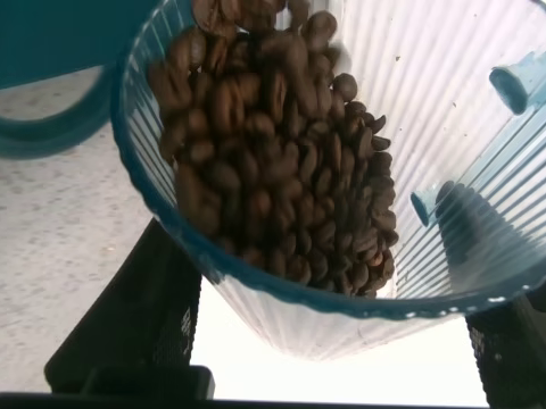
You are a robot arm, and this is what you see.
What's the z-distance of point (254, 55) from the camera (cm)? 10.4 centimetres.
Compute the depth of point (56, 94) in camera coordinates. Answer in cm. 10.1 centimetres.
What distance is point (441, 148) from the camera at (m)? 0.130 metres.
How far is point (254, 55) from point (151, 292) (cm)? 6.9 centimetres.
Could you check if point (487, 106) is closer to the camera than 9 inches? Yes.
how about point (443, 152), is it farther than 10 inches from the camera No.
